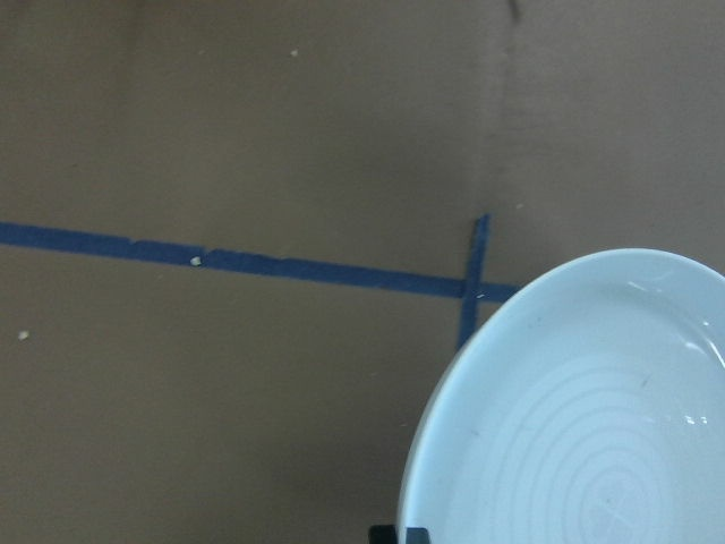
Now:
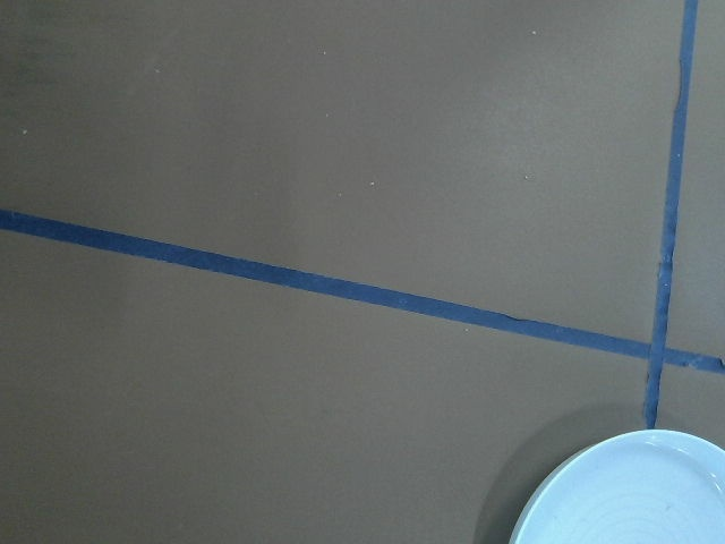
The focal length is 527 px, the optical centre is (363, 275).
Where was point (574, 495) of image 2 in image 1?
out of view
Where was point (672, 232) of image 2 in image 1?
out of view
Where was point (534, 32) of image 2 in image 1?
out of view
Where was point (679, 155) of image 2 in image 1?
out of view
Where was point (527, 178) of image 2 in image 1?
out of view
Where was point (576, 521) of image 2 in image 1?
out of view
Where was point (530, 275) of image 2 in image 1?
out of view
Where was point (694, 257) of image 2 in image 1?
out of view
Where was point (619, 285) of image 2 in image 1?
out of view
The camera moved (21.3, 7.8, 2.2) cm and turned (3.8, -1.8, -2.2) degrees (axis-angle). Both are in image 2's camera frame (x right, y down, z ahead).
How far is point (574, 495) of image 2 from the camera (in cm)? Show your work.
Same point in image 1: out of view, so can't triangulate
Depth by eye ~ 30.2 cm
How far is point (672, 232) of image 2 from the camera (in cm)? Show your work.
Same point in image 1: out of view, so can't triangulate
Depth by eye ~ 33.9 cm
